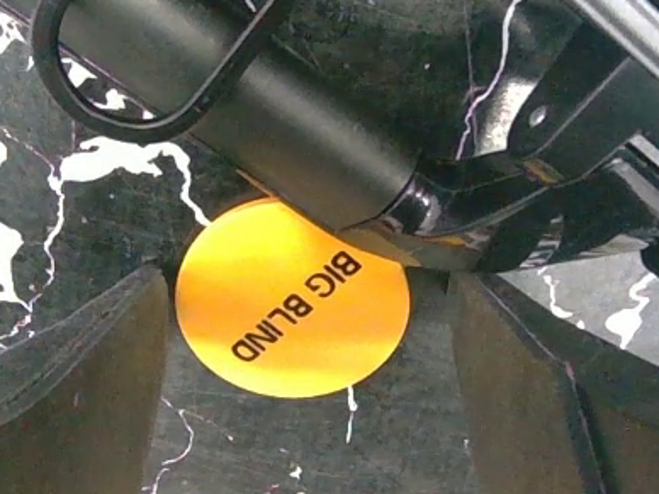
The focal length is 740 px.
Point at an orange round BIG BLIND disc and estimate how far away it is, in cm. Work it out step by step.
Location: (289, 301)
Edge pixels: (185, 255), (385, 361)
Apparent size = sqrt((385 - 185)^2 + (361 - 255)^2) = 226 px
Actual size: about 4.8 cm
Depth = focal length * actual size / apparent size = 740 * 4.8 / 226 = 15.7 cm
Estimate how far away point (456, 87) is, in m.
0.135
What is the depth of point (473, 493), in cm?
18.0
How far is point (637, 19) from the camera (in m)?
0.076
